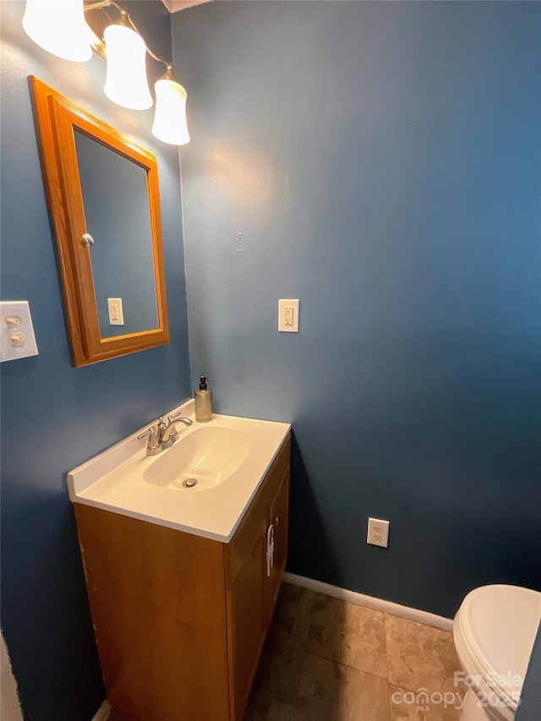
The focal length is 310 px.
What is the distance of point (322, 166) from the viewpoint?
3.56 feet

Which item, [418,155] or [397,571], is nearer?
[418,155]

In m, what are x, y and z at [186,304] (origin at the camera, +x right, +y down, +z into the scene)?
(-0.37, -0.24, 1.34)

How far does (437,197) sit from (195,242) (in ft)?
2.94

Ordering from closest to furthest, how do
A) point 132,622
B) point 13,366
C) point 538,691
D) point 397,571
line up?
1. point 538,691
2. point 13,366
3. point 132,622
4. point 397,571

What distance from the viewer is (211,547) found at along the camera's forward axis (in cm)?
72

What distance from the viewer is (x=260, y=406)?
1.34 m

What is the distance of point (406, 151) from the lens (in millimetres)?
1005

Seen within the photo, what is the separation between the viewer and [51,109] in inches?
28.3

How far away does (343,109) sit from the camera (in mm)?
1036

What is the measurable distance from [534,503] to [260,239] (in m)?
1.38

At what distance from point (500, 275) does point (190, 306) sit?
1139 millimetres

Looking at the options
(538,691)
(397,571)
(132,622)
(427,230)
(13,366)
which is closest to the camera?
(538,691)

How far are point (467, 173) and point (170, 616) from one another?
154cm

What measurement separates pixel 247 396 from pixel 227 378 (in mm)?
116

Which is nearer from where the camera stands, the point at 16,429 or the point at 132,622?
the point at 16,429

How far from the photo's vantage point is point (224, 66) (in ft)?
3.66

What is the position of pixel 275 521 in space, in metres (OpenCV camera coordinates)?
(0.02, 0.59, 1.13)

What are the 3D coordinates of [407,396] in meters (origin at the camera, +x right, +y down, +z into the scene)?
(0.51, 0.13, 1.15)

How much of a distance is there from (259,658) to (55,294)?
137 cm

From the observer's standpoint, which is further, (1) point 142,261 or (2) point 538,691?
(1) point 142,261

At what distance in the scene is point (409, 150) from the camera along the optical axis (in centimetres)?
100

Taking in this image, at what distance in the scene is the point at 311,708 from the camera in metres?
1.04
